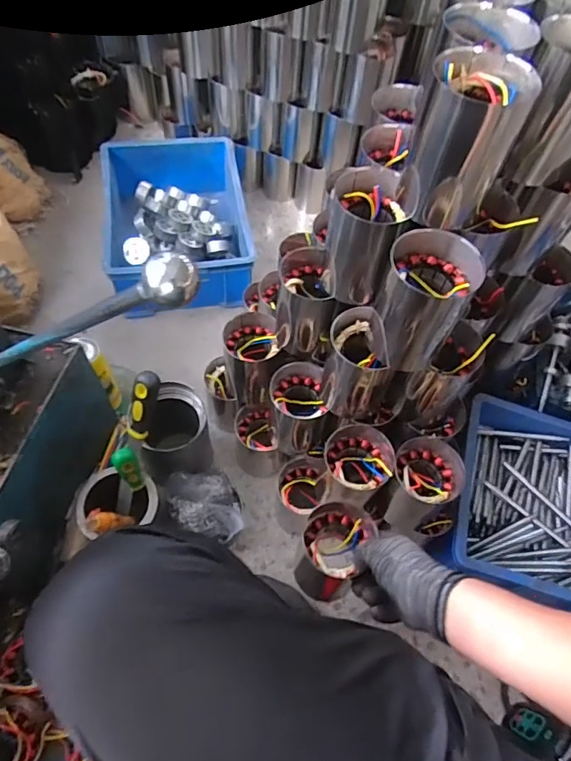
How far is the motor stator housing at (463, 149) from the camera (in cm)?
48.8
